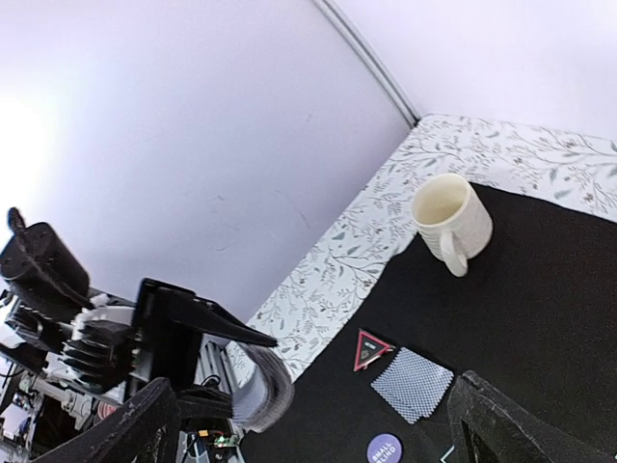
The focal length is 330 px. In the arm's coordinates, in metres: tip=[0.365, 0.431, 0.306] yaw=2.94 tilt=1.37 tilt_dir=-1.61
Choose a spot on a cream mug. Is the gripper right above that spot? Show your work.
Cream mug: pixel (453, 221)
Spot straight below the gripper: (502, 451)
Gap right in the picture ≈ 0.047 m (measured parallel to the ground, though from here the point appears left of the landing spot)
Gap up in the picture ≈ 0.254 m
Picture right, in the arm's axes = (cos(yaw), sin(yaw)) = (cos(2.94), sin(2.94)) = (-0.980, 0.200)
Picture up, in the arm's axes = (-sin(yaw), cos(yaw)) = (-0.200, -0.980)
Move = gap right × picture right + gap up × picture up = 0.047 × (-0.980, 0.200) + 0.254 × (-0.200, -0.980) = (-0.097, -0.240) m
Goal = tip + move = (0.365, 0.431) + (-0.097, -0.240) = (0.268, 0.191) m
Distance to move = √((-0.097)² + (-0.240)²) = 0.259 m
Lined up (within 0.02 m)? 0.259 ≥ 0.02, so no
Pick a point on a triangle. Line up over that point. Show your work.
Triangle: pixel (371, 347)
Spot straight below the gripper: (502, 451)
Gap right in the picture ≈ -0.131 m
Gap up in the picture ≈ 0.188 m
Picture right, in the arm's axes = (cos(yaw), sin(yaw)) = (cos(2.94), sin(2.94)) = (-0.980, 0.200)
Picture up, in the arm's axes = (-sin(yaw), cos(yaw)) = (-0.200, -0.980)
Move = gap right × picture right + gap up × picture up = -0.131 × (-0.980, 0.200) + 0.188 × (-0.200, -0.980) = (0.091, -0.210) m
Goal = tip + move = (0.365, 0.431) + (0.091, -0.210) = (0.456, 0.221) m
Distance to move = √(0.091² + (-0.210)²) = 0.229 m
Lined up before the move (within 0.02 m)? 0.229 ≥ 0.02, so no
